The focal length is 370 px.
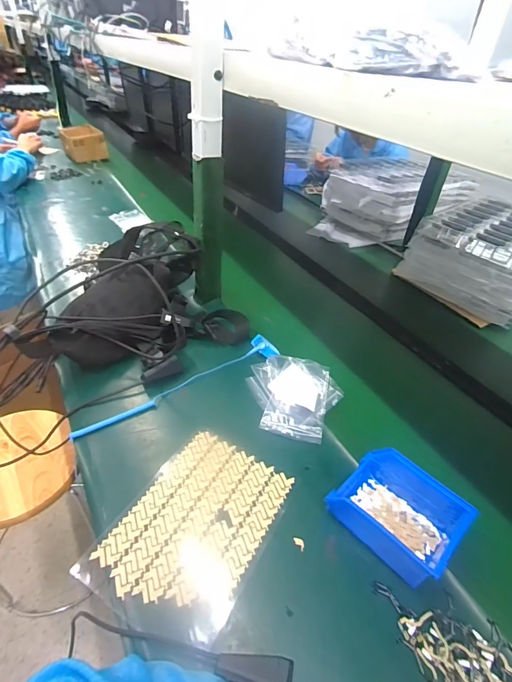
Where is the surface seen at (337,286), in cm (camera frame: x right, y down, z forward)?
(21.2, -14.0, 96.4)

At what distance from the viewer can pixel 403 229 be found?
3.684ft

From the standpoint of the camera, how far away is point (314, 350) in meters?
0.768

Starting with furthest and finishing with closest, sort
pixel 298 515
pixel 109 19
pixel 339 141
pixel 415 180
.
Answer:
1. pixel 339 141
2. pixel 109 19
3. pixel 415 180
4. pixel 298 515

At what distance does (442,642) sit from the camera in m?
0.395

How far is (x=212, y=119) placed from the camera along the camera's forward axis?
623 mm

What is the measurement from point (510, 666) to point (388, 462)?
0.225m

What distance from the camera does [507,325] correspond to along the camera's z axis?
0.859m

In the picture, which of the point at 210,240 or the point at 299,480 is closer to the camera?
the point at 299,480

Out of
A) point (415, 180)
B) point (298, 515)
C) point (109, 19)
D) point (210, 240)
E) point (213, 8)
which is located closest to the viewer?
point (298, 515)

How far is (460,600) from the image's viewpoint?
1.381 ft

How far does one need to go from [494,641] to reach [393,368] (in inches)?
19.77

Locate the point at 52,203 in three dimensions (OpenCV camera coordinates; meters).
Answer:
(-0.681, -0.458, 1.242)

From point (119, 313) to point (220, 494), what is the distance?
378 mm

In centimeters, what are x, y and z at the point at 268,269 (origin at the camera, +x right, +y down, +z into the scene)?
(4.0, -22.7, 117.5)

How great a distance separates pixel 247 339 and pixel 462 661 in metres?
0.530

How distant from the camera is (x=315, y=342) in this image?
0.796m

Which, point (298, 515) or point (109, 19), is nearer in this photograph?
point (298, 515)

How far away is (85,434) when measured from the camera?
1.835 ft

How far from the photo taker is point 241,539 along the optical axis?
467 mm

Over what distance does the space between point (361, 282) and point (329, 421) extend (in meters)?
0.626

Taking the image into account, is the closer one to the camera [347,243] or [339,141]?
[347,243]

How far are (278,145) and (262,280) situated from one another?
1.280ft
